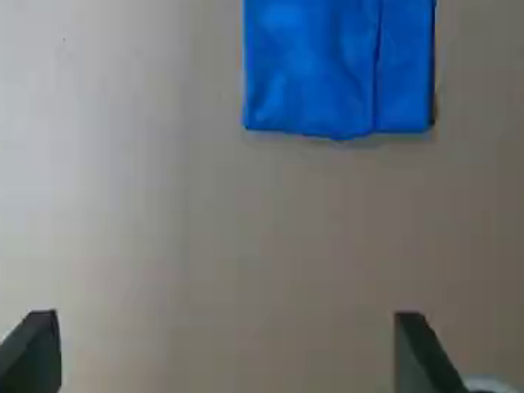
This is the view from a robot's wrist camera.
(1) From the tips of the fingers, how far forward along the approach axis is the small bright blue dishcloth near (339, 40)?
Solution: Around 36.0 cm
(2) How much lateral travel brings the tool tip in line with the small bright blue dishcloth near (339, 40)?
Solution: Right 7.6 cm
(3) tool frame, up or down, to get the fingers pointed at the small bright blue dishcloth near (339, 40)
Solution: Up
